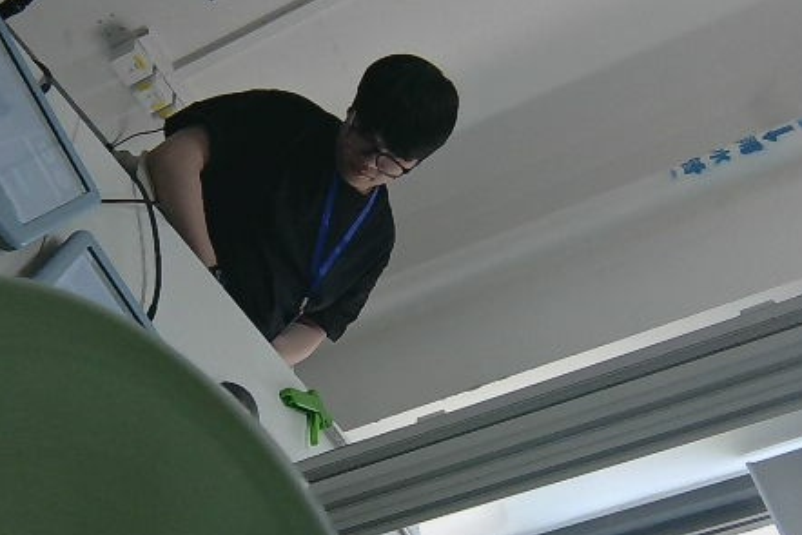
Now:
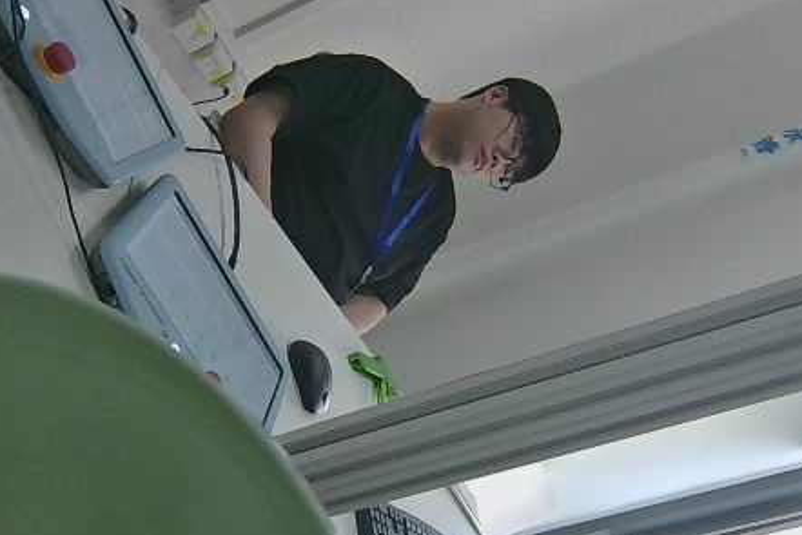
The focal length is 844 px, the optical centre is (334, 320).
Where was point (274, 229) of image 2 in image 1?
[200, 270]
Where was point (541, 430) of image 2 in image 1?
[395, 502]
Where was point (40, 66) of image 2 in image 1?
out of view
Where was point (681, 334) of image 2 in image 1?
[514, 413]
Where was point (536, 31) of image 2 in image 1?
[470, 59]
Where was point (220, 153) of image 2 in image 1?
[140, 201]
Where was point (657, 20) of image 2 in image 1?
[587, 47]
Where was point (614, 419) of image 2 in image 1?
[461, 491]
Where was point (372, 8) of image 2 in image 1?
[309, 39]
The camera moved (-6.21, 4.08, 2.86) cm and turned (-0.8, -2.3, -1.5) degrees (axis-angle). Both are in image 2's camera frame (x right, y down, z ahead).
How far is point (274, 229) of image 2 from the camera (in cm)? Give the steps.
Same point in image 1: (200, 270)
Lens distortion: small
Corrected for the turn = (200, 270) rotated by (0.8, 2.3, 1.5) degrees = (236, 255)
Parallax in x = 236 - 274 = -38 px
Pixels from centre = 236 - 334 = -98 px
Depth = (focal length · move right - pixels from centre · move ahead) / parallax = (844 · (-6.21) - (-98) · 2.86) / (-38) = (-5241.24 - (-280.28)) / (-38) = -4960.96 / (-38) = 130.6 cm
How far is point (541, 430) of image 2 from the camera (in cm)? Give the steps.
Same point in image 1: (395, 502)
Lens distortion: small
Corrected for the turn = (395, 502) rotated by (0.8, 2.3, 1.5) degrees = (424, 492)
Parallax in x = 424 - 541 = -117 px
Pixels from centre = 424 - 334 = 90 px
Depth = (focal length · move right - pixels from centre · move ahead) / parallax = (844 · (-6.21) - 90 · 2.86) / (-117) = (-5241.24 - 257.4) / (-117) = -5498.64 / (-117) = 47.0 cm
